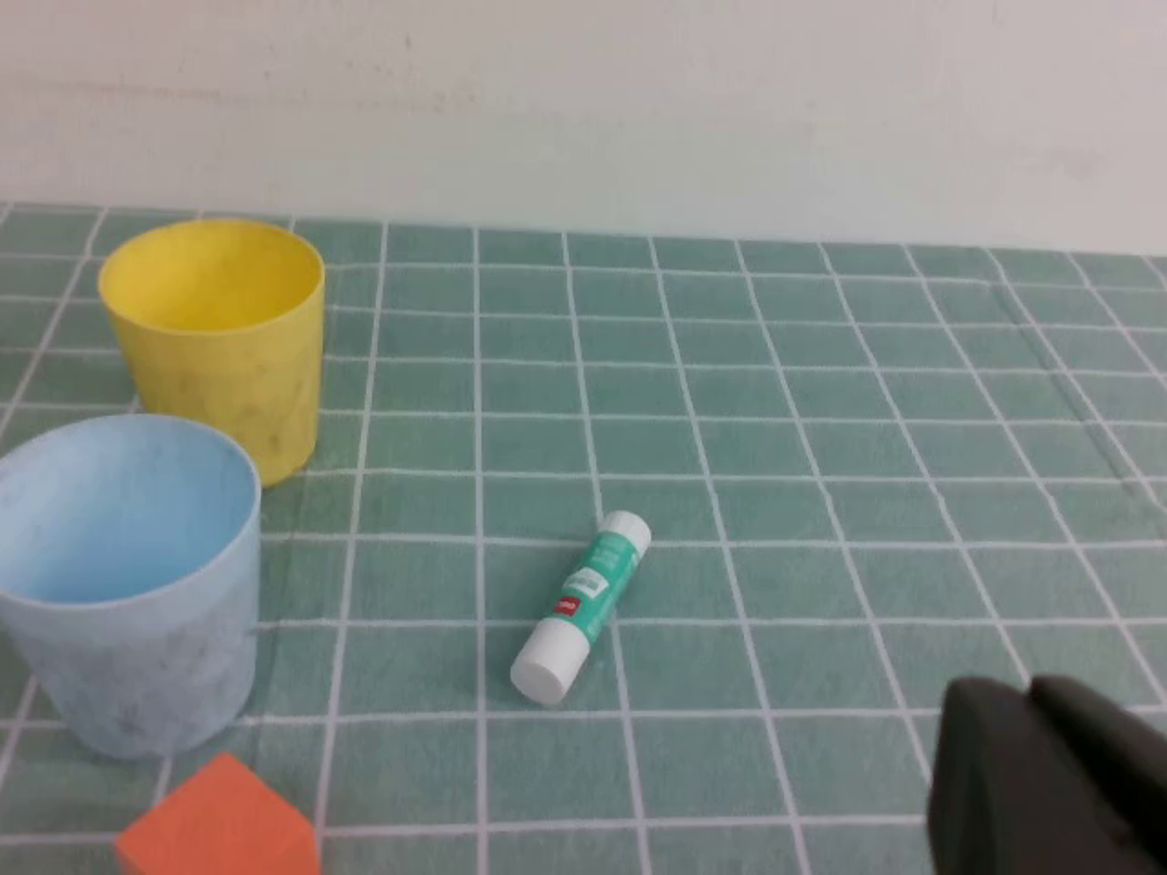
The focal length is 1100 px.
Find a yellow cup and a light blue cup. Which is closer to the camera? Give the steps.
Yellow cup: at (212, 299), depth ≈ 45.3 cm
Light blue cup: at (128, 511), depth ≈ 36.3 cm
Comparison: 36.3 < 45.3
Closer: light blue cup
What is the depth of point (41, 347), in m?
0.51
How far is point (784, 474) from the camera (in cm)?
50.0
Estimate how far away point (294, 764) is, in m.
0.37
